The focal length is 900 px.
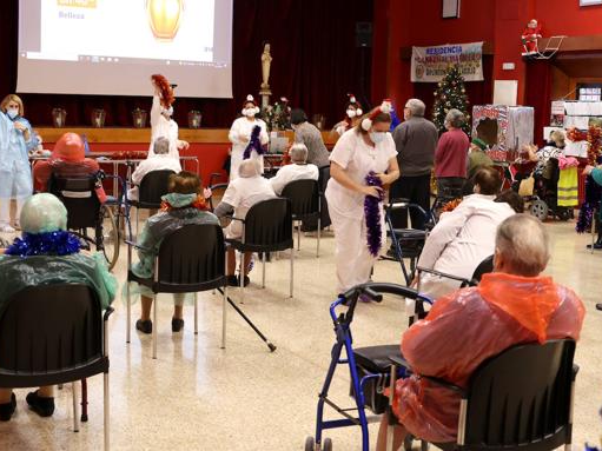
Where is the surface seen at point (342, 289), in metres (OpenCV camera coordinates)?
(0.30, 0.46, 6.47)

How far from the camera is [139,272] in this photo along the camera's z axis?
517 cm

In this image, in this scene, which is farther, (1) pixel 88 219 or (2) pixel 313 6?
(2) pixel 313 6

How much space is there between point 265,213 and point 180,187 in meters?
1.33

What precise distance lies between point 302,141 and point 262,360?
4512 millimetres

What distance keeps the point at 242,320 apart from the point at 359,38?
31.7 feet

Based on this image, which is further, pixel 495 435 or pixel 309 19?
pixel 309 19

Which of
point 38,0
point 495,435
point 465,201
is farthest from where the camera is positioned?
point 38,0

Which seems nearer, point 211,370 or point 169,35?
point 211,370

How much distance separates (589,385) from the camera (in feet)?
16.0

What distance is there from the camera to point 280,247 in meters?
6.51

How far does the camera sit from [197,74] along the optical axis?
13.6 m

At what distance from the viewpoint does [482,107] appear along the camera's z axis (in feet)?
44.0

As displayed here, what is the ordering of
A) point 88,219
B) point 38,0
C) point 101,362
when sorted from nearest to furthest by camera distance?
point 101,362
point 88,219
point 38,0

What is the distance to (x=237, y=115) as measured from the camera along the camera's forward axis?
14.9 metres

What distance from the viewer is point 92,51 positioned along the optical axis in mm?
12631

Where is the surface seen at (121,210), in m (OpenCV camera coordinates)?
(-1.62, -0.14, 8.14)

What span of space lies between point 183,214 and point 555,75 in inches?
368

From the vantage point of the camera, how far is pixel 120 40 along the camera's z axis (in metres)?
12.8

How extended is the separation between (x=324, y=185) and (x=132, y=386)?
5.13 m

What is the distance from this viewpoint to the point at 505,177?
12129 mm

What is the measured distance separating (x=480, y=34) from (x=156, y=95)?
253 inches

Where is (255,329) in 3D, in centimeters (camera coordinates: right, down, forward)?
(-28, 62, 541)
